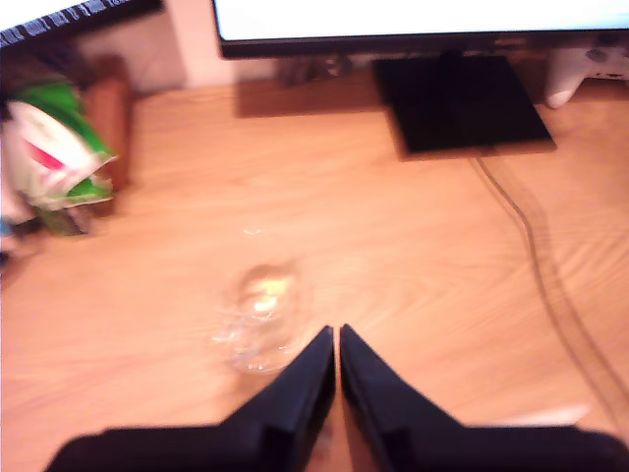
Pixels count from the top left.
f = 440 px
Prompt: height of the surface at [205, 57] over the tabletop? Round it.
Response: 4 cm.

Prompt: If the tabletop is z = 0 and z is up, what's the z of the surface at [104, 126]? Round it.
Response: 5 cm.

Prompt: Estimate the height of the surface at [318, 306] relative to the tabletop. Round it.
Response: 0 cm.

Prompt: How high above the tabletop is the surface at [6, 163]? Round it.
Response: 7 cm.

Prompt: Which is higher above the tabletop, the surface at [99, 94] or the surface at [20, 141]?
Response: The surface at [20, 141].

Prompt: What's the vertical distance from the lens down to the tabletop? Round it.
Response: 35 cm.

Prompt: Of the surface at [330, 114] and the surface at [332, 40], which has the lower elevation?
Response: The surface at [330, 114].

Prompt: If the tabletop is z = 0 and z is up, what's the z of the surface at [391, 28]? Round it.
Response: 13 cm.

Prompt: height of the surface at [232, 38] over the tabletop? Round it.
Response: 12 cm.

